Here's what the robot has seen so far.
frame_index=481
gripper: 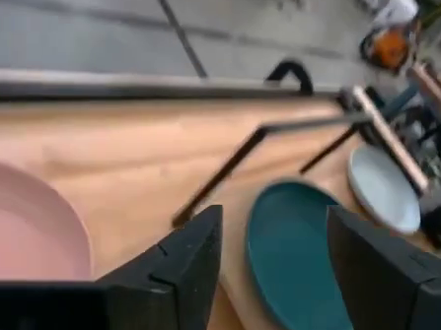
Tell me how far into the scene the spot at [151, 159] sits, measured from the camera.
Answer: around 41.6 centimeters
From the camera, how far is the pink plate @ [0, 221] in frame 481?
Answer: around 30.2 centimeters
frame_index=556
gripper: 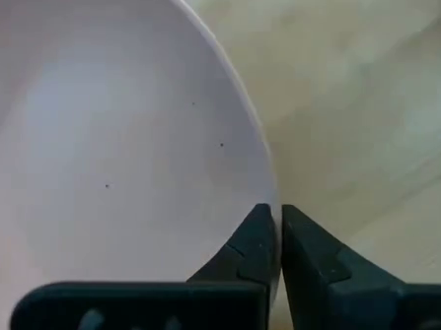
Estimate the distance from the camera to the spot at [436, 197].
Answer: around 15.4 centimeters
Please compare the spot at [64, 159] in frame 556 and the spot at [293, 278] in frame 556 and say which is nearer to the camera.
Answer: the spot at [293, 278] in frame 556
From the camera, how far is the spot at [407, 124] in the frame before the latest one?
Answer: around 269.6 centimeters
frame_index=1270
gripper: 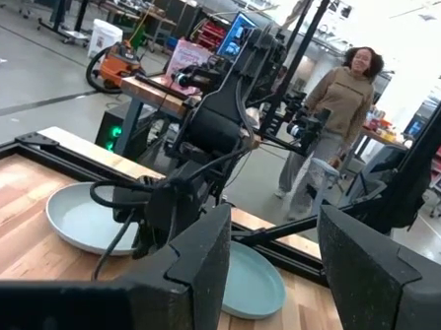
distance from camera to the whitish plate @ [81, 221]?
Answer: around 57.7 centimeters
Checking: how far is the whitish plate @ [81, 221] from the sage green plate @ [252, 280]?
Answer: around 32.9 centimeters
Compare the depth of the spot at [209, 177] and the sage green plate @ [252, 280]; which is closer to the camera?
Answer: the spot at [209, 177]
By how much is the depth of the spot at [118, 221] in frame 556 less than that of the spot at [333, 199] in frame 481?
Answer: 26.4 centimeters
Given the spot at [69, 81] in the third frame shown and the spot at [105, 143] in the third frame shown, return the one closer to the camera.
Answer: the spot at [105, 143] in the third frame shown
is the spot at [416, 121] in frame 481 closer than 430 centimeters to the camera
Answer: yes
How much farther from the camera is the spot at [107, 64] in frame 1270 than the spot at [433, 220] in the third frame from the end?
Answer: 384.1 centimeters
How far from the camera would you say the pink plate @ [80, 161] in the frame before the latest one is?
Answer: around 15.7 centimeters
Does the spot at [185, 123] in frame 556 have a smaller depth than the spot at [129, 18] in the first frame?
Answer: yes
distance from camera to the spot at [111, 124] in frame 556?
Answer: around 14.7 centimeters
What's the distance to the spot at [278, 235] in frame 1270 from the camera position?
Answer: around 68.3 centimeters
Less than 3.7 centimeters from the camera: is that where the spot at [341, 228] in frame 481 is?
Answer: no
